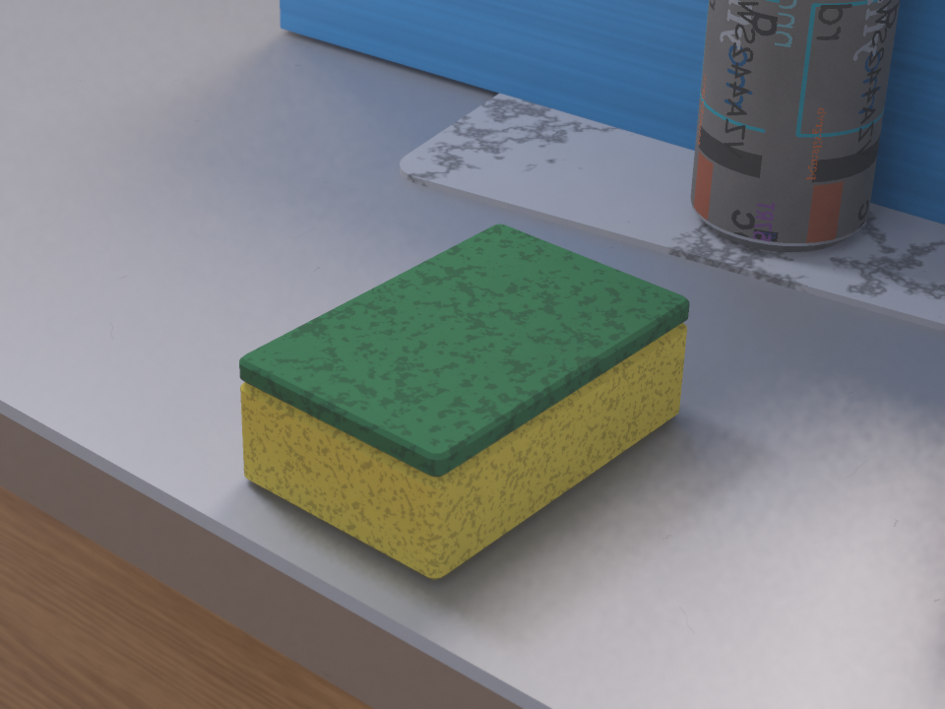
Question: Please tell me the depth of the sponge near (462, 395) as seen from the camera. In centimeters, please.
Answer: 42.3 cm

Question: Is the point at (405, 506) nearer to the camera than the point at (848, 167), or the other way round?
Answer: the point at (405, 506)

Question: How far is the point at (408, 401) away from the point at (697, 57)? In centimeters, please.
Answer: 22.5 cm

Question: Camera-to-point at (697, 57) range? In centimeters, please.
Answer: 60.0 cm

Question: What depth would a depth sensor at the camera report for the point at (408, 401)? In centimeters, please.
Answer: 42.0 cm

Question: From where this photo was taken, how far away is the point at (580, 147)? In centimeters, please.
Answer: 61.5 cm

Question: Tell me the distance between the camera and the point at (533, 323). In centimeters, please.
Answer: 45.1 cm

